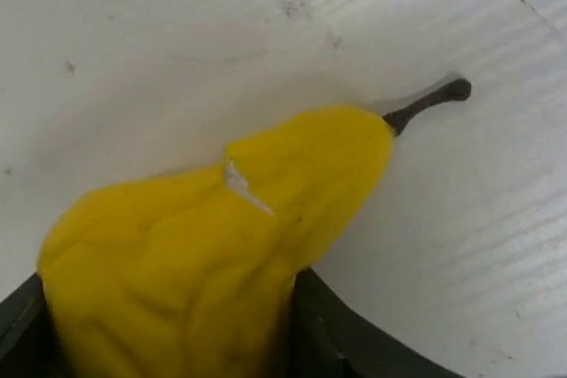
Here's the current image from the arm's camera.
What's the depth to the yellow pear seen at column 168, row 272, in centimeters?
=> about 11.7 cm
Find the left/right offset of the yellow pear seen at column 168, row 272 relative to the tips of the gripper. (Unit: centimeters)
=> 0.1 cm to the left
